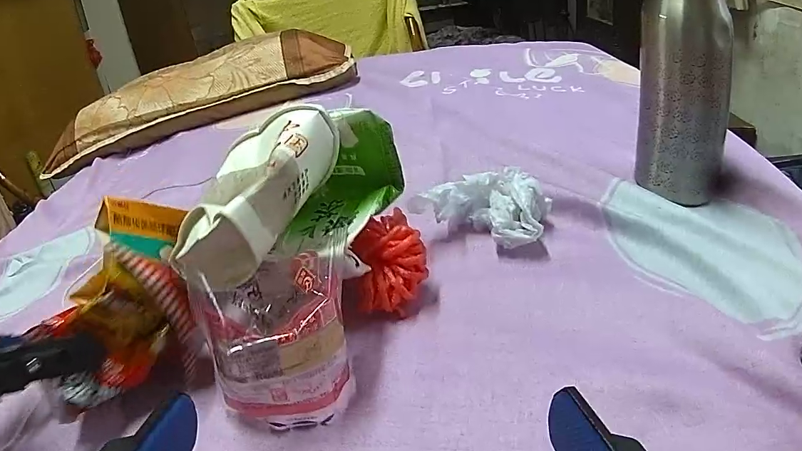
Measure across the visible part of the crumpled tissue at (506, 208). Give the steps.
Actual size ~ 6.9 cm
Edges: (439, 221), (546, 201)
Apparent size = sqrt((546 - 439)**2 + (221 - 201)**2) = 109 px
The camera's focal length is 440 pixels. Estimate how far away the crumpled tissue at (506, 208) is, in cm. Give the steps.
Distance = focal length * actual size / apparent size = 440 * 6.9 / 109 = 27.9 cm
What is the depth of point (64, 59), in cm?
183.6
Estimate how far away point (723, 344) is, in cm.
16.4
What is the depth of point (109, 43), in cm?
206.0
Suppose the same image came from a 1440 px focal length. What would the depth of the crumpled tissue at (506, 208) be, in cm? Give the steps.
Distance = focal length * actual size / apparent size = 1440 * 6.9 / 109 = 91.2 cm
